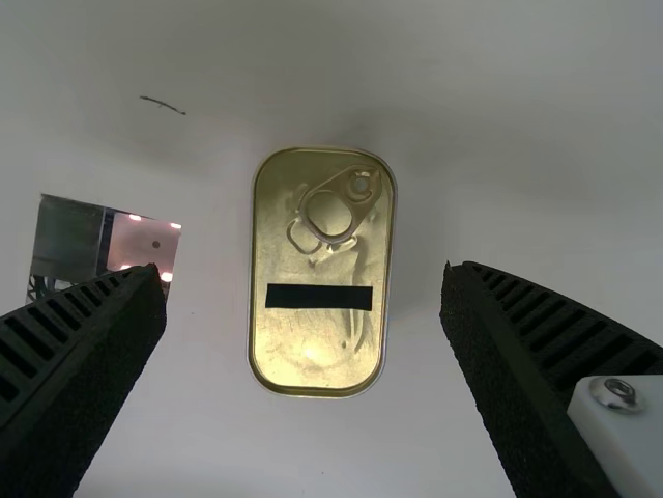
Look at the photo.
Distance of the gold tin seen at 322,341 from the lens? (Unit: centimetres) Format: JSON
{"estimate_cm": 16.3}

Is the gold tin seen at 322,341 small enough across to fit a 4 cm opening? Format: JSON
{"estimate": false}

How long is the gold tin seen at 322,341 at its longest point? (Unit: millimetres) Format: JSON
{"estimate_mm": 99}

